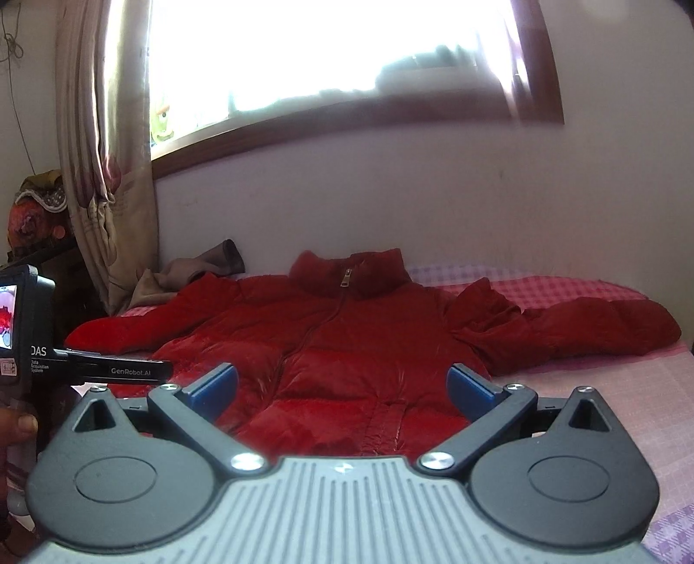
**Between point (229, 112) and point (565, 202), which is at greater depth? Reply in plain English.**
As for point (229, 112) and point (565, 202), the farther away is point (229, 112).

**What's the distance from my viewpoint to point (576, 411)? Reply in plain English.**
Point (576, 411) has a depth from the camera of 0.069 m.

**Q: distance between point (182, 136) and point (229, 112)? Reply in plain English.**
Going straight from point (182, 136) to point (229, 112) covers 0.178 m.

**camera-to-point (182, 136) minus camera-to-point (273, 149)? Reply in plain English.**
Behind point (273, 149), at a greater camera distance, sits point (182, 136), by 0.131 m.

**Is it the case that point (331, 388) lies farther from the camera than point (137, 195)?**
no

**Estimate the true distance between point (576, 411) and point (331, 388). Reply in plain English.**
Point (576, 411) and point (331, 388) are 0.274 m apart.

